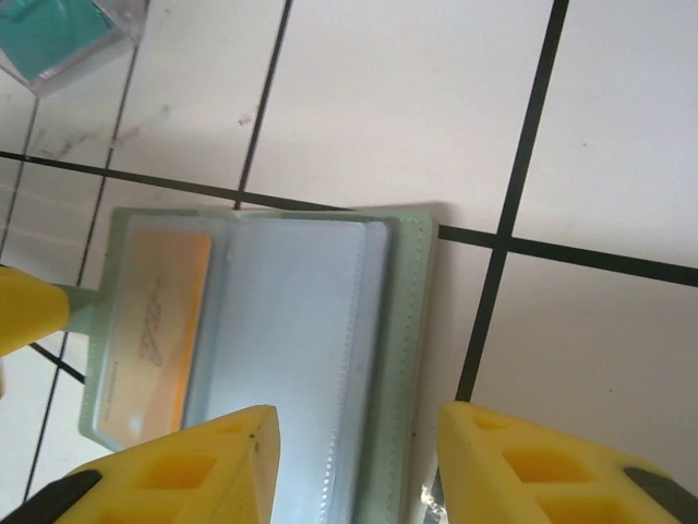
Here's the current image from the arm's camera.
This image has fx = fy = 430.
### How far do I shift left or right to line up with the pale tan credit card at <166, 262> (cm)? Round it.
7 cm left.

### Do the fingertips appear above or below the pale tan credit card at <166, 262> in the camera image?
Below.

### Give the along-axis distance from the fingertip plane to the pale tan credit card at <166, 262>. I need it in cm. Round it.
~8 cm.

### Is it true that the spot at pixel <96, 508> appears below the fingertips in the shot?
Yes.

